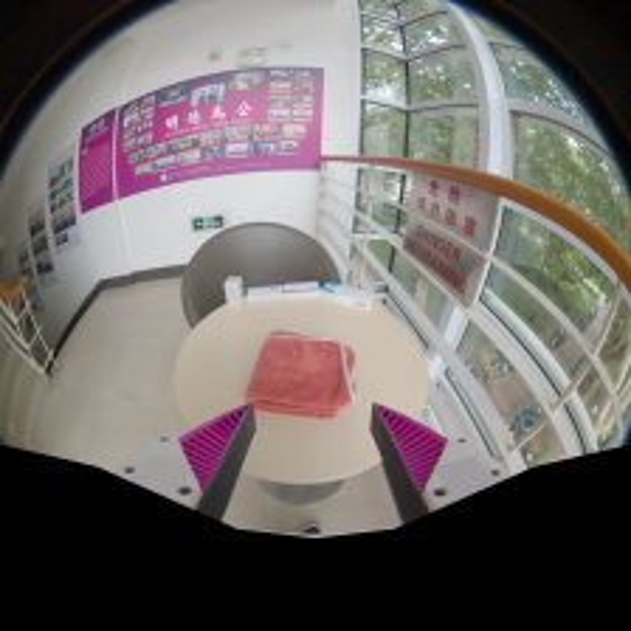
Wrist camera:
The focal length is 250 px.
1. How far from the camera would you say the pink towel is (inches)? Just the number.
17.9
2. What's the z-distance of the curved wooden handrail seen at (488,181) from the camera (inches)? Just the number.
15.1
3. How much is the width of the pink towel (inches)? Just the number.
7.5
4. Distance of the pink towel seen at (294,373) relative to the curved wooden handrail seen at (488,181) (inches)? Just the number.
23.4
